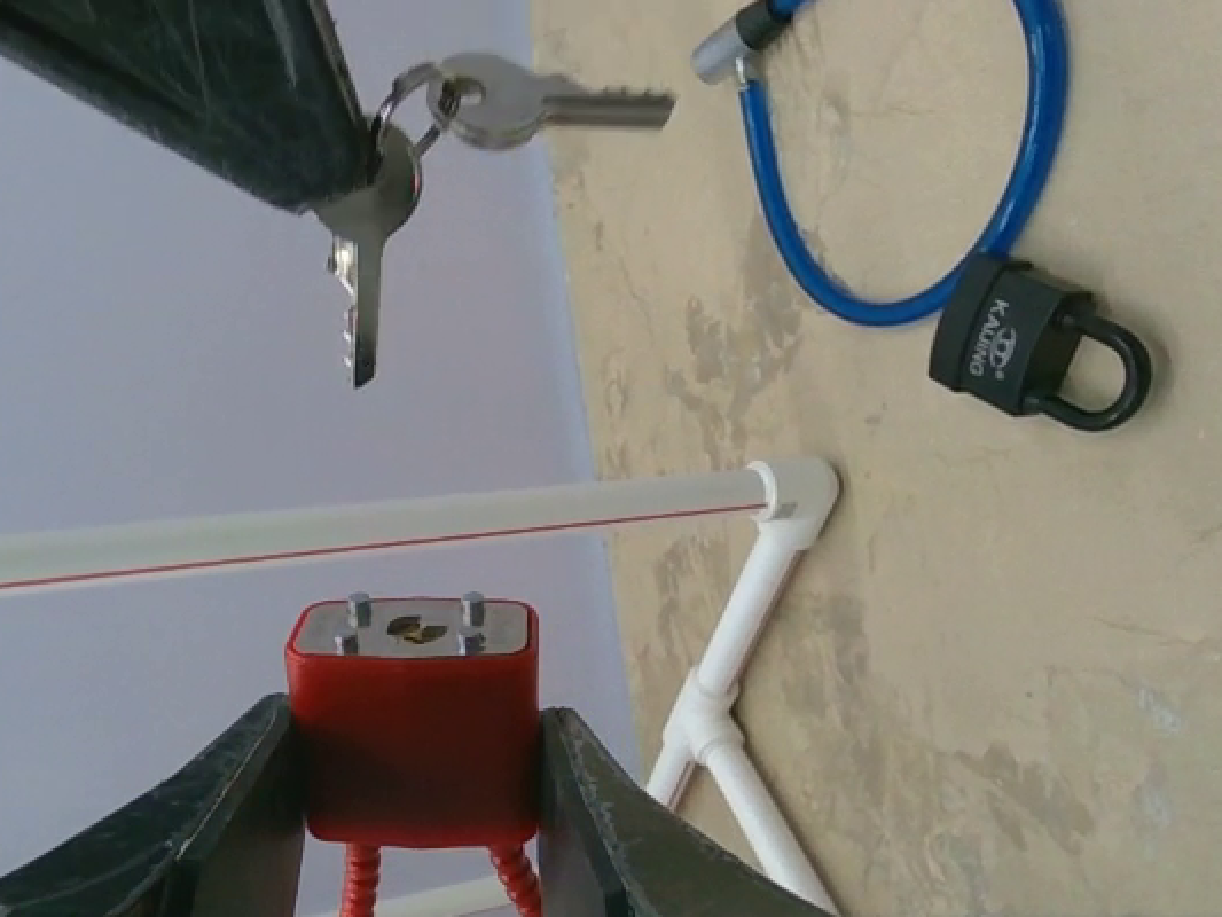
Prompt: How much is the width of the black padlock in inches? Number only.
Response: 2

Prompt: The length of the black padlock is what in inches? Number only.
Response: 3

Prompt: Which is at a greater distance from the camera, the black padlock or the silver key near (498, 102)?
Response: black padlock

